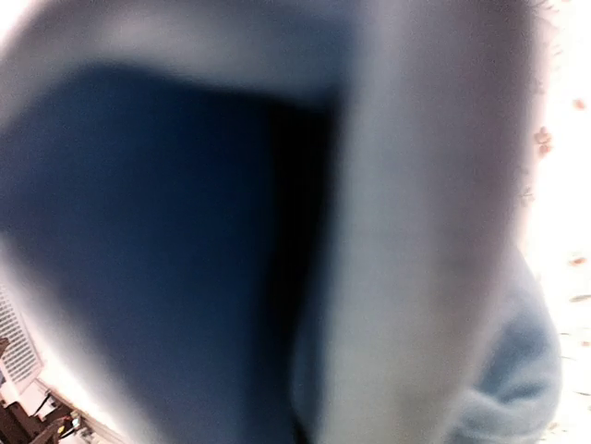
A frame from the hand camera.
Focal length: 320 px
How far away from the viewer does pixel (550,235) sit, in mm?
Estimated at 151 mm.
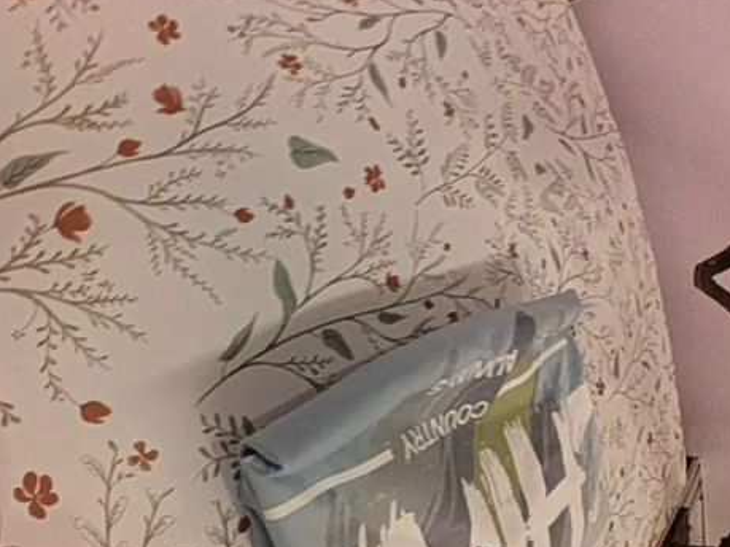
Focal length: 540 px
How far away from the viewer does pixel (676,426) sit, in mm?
Estimated at 641 mm.
